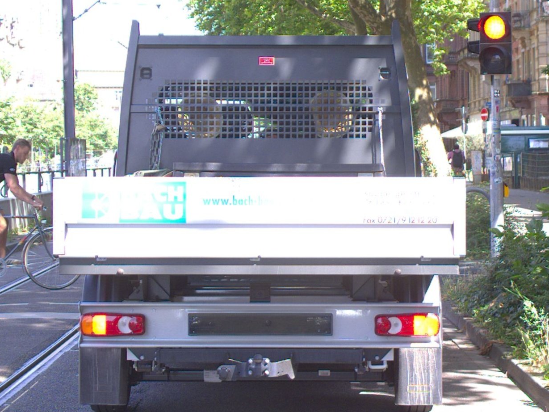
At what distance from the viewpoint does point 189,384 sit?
8.93m

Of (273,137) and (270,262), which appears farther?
(273,137)

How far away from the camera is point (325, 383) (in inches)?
352

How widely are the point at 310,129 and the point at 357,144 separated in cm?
32

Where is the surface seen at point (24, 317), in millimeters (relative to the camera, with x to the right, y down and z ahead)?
(-2354, 1042, 14435)

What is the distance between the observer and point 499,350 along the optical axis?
37.4 feet

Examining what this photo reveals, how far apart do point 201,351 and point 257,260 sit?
682 mm

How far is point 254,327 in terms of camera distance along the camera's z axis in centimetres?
818

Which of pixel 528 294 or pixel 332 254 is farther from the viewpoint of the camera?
pixel 528 294

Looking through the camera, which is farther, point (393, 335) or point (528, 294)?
point (528, 294)

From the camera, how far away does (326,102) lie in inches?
399

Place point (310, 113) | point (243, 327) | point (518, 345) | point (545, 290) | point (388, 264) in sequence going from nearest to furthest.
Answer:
point (388, 264), point (243, 327), point (310, 113), point (518, 345), point (545, 290)

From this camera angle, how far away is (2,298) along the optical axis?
1672 cm

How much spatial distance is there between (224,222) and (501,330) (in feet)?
16.1

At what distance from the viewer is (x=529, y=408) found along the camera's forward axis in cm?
920

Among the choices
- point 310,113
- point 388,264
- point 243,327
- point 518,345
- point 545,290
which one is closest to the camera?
point 388,264

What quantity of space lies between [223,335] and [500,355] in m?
3.82

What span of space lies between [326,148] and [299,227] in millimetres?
2464

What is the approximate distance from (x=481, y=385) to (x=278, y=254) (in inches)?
117

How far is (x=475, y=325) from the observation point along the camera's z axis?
13027 mm

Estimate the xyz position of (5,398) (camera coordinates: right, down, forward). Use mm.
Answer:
(-1709, 1217, 9757)

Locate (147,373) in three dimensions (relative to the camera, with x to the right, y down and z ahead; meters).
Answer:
(-0.69, 0.90, 8.28)

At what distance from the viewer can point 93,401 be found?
8.54 m
